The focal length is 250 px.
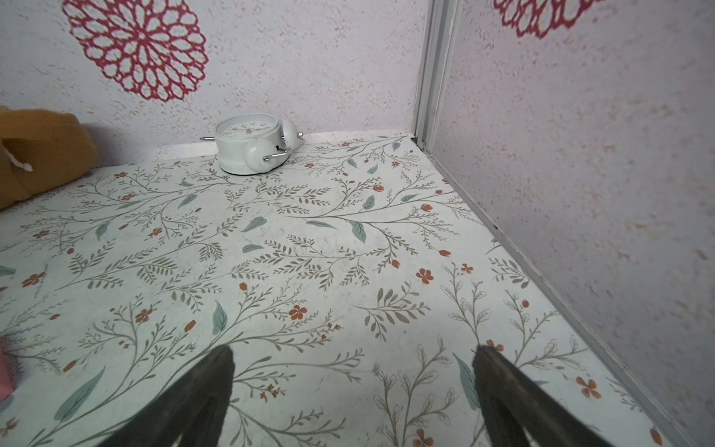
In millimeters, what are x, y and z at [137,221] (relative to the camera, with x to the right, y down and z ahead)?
(-278, 3, 320)

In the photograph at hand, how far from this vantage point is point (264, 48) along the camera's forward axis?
1.354ft

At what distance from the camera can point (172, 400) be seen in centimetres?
6.7

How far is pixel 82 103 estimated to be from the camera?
39.8 centimetres

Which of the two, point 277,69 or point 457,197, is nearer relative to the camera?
point 457,197

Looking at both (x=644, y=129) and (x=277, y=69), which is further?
(x=277, y=69)

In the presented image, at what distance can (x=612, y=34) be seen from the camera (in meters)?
0.212

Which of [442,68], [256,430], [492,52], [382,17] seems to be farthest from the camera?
[442,68]

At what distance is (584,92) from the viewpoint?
0.784ft

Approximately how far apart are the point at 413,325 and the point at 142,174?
45.8 centimetres

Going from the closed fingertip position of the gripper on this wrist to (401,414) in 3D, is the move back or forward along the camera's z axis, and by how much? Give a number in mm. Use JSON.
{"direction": "forward", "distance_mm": 77}

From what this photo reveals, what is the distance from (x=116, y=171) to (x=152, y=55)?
0.598ft

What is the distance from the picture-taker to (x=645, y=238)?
0.681 feet

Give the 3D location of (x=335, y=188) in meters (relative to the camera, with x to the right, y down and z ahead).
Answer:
(-0.028, -0.042, 0.369)

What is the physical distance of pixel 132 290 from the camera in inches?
9.69

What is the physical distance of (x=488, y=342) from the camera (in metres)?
0.206

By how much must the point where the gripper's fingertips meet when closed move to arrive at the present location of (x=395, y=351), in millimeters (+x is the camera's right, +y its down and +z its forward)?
(32, 49, 106)

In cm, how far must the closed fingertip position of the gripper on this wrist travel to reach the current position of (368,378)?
11.2

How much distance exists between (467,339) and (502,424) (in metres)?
0.138

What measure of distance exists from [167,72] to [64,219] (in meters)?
0.245

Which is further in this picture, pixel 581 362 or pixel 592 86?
pixel 592 86

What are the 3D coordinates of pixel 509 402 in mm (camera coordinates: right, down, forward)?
(47, 52, 76)

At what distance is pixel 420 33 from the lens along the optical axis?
443mm

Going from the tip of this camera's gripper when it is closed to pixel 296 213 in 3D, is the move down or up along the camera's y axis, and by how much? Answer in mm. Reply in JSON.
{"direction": "up", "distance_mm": 58}

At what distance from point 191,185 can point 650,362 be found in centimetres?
55.1

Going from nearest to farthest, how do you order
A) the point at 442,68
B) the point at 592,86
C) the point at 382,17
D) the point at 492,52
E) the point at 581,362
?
the point at 581,362 < the point at 592,86 < the point at 492,52 < the point at 382,17 < the point at 442,68

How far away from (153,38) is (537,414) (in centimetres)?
55.5
